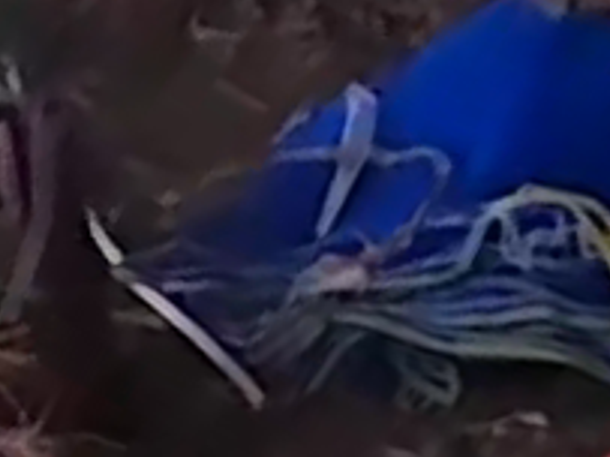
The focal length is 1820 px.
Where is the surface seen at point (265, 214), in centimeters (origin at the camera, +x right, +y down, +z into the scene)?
(-3.2, -1.1, 147.4)

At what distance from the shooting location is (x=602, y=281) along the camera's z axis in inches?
51.98

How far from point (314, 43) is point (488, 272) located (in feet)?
2.02

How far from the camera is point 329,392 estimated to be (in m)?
1.42

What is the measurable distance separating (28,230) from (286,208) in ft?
0.73

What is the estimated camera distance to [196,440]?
1327 mm

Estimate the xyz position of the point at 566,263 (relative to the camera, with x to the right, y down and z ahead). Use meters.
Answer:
(0.194, 0.026, 1.354)

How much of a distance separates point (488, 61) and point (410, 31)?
44.5 cm

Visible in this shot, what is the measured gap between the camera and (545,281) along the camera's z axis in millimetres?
1327

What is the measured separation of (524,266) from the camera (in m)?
1.35

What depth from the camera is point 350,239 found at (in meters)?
1.42

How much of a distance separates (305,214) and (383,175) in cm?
7.2

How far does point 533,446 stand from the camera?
134.4cm

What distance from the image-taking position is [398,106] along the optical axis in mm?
1454

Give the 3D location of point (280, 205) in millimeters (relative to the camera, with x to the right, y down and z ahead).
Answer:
(-19, -18, 1470)

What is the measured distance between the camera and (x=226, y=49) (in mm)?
1906

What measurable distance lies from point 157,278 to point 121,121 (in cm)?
29.5
